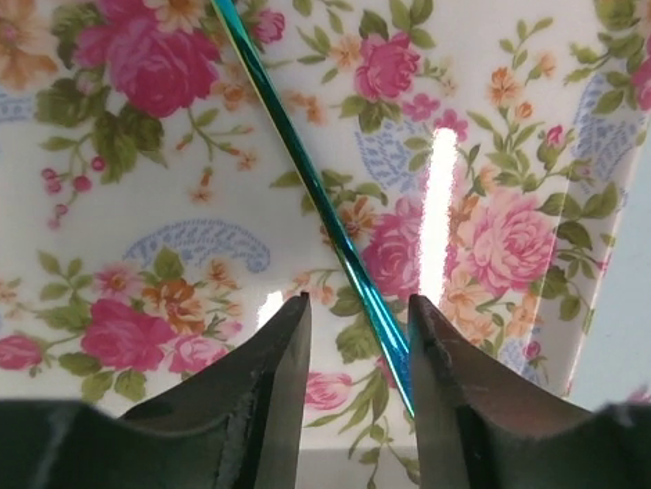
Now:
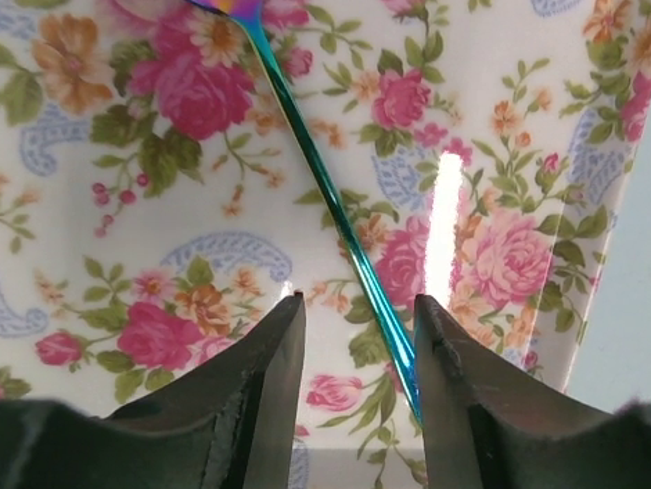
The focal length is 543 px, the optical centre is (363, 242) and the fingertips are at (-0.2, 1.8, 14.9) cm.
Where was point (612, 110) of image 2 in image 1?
[623, 75]
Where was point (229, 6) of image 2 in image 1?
out of view
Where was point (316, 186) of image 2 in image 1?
[293, 168]
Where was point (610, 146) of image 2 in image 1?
[620, 116]
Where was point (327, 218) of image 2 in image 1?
[307, 202]
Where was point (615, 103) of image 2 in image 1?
[626, 67]
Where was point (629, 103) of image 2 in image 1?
[642, 67]
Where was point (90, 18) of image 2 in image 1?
out of view
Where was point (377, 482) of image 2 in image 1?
[370, 484]
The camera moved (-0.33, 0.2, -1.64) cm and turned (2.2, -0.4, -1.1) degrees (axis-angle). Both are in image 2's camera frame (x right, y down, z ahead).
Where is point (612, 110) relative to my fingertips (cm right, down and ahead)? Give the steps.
Match in image 1: (623, 75)
Lens distortion: small
Corrected for the turn = (623, 75) rotated by (-2.2, 0.4, 1.1) degrees = (628, 102)
Disparity in x = 628 − 612 = 16 px
Pixels from centre = 628 − 363 = 265 px
Depth = (focal length × move right − pixels from centre × move ahead) / disparity = (543 × (-0.33) − 265 × (-1.64)) / 16 = (-179.19 − (-434.6)) / 16 = 255.41 / 16 = 16.0 cm
Right of the camera = (x − centre x) × depth / focal length = (612 − 363) × 16.0 / 543 = 7.3 cm
Down from the camera = (y − centre y) × depth / focal length = (110 − 242) × 16.0 / 543 = -3.9 cm
From the fingertips = (right, down, depth) − fingertips = (7.3, -3.9, 16.0) − (-0.2, 1.8, 14.9) = (7.5, -5.7, 1.1) cm
Between the fingers? no
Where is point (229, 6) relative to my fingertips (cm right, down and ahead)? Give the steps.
Match in image 1: out of view, so can't triangulate
Estimated depth ≈ 13.9 cm
Right of the camera = (x − centre x) × depth / focal length = (229 − 363) × 13.9 / 543 = -3.4 cm
Down from the camera = (y − centre y) × depth / focal length = (6 − 242) × 13.9 / 543 = -6.0 cm
From the fingertips = (right, down, depth) − fingertips = (-3.4, -6.0, 13.9) − (-0.2, 1.8, 14.9) = (-3.2, -7.8, -1.0) cm
Between the fingers? no
